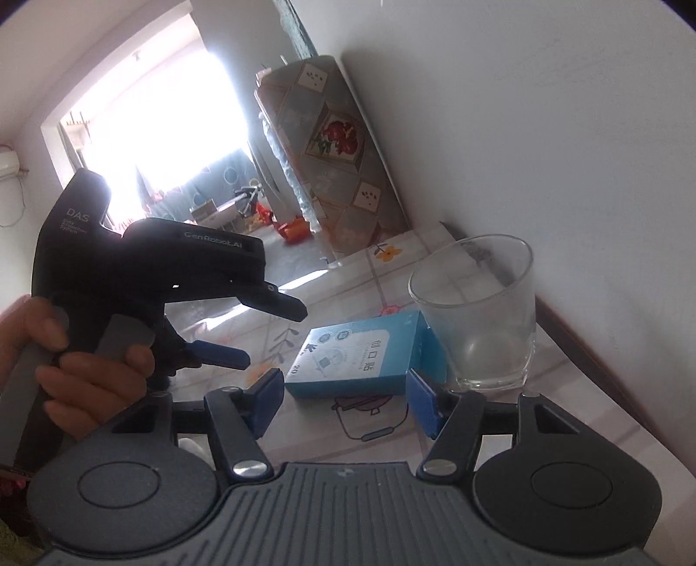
**what is distance of the white wall at (565,152) to the camera
Measure in mm. No need to be exact.**
134

**Range to pixel (310,28)? Measure in mm. No need to be exact.**
793

**Would you say pixel (350,119) or pixel (240,277) is farther from the camera?**
pixel (350,119)

**Report the point-to-point distance between pixel (132,136) and pixel (219,101). Measure in mm. No need to be exact.**
1132

**Tell me if pixel (456,279) is farther away than pixel (562,101). Return a boolean.**
True

**Find the distance between pixel (132,136) and the camera. Measure in mm. No need to be exact.**
2847

**What's the camera depth reading for pixel (219,101)? Measure in mm. No need to be exact.**
2938

